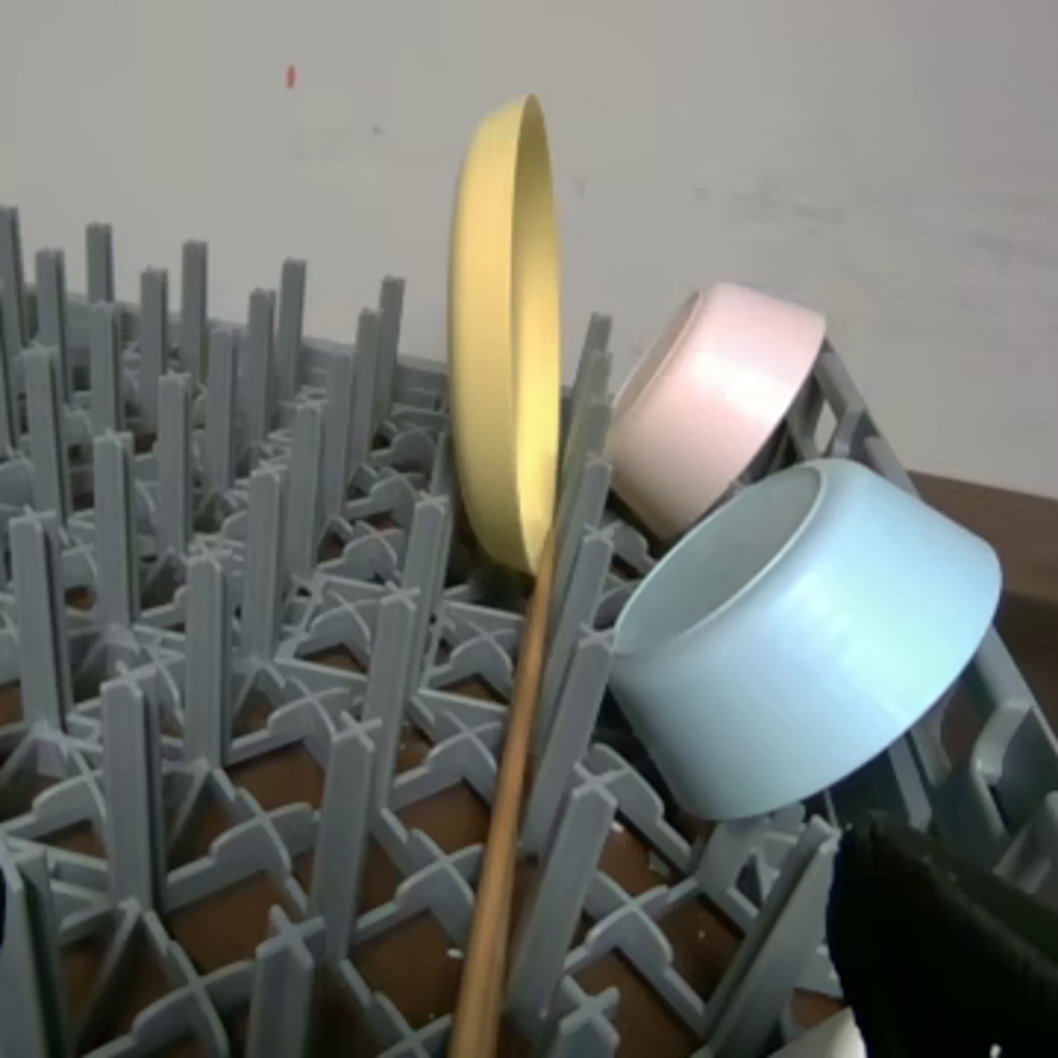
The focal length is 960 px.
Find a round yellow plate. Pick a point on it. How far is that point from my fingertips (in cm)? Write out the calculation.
Where the fingertips would meet: pixel (394, 869), depth ≈ 9.5 cm
Round yellow plate: pixel (504, 265), depth ≈ 29.4 cm
Ahead = object depth - fingertip depth = 29.4 - 9.5 = 19.9 cm
Right of the fingertips ≈ 3.2 cm
Down from the fingertips ≈ -11.5 cm
Total distance = √(ahead² + right² + down²) = √(19.9² + 3.2² + (-11.5)²) = 23.2 cm
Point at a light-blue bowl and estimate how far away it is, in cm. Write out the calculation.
Position in the image: (803, 621)
Edges: (652, 752), (937, 515)
Apparent span = √((937 - 652)² + (752 - 515)²) = 371 px
Real span ≈ 10.1 cm
Distance = focal length · real span / apparent span = 960 · 10.1 / 371 = 26.1 cm
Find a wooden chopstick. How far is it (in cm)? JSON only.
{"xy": [486, 968], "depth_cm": 22.9}
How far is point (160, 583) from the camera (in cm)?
37.7
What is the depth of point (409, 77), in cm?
53.8
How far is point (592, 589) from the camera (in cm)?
30.8
